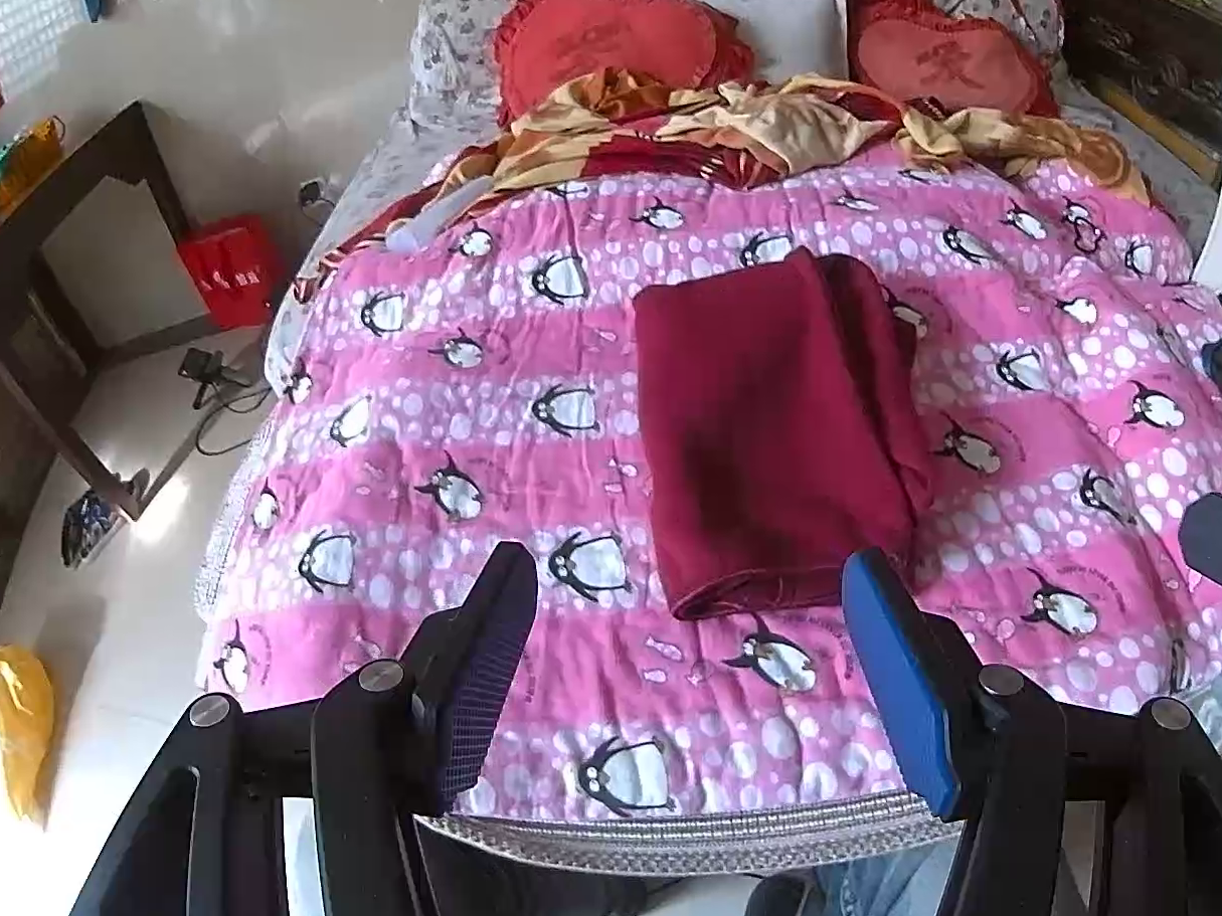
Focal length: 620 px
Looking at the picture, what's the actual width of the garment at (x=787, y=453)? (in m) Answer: 0.18 meters
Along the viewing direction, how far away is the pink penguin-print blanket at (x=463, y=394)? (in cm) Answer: 48 centimeters
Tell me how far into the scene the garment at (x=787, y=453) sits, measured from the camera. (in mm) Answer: 394 millimeters
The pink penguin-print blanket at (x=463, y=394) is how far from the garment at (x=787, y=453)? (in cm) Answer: 26 centimeters
